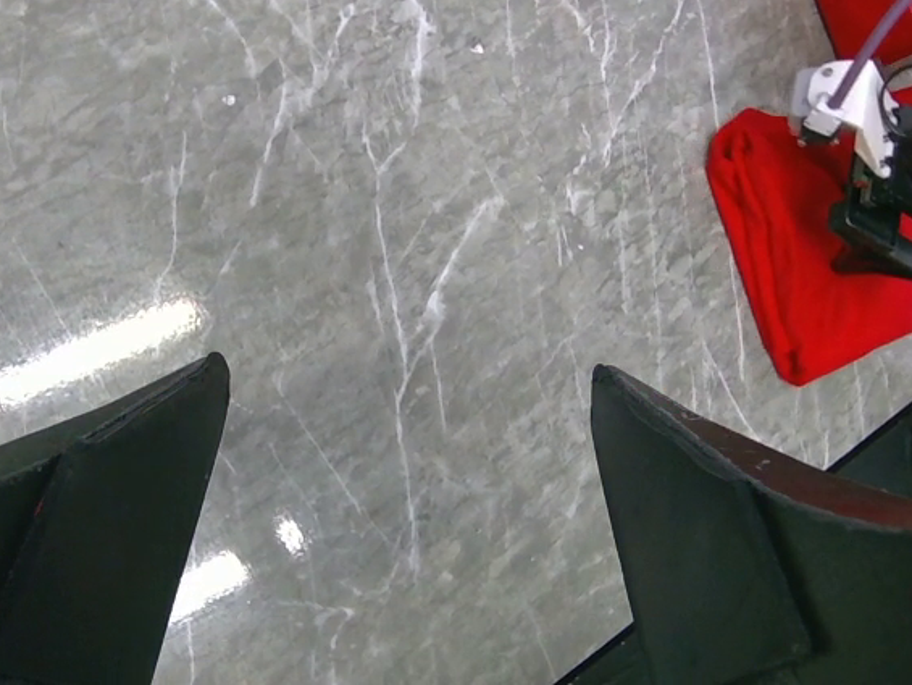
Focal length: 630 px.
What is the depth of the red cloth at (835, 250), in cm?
53.9
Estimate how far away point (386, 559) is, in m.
0.388
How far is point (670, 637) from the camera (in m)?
0.099
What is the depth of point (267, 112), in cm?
39.2
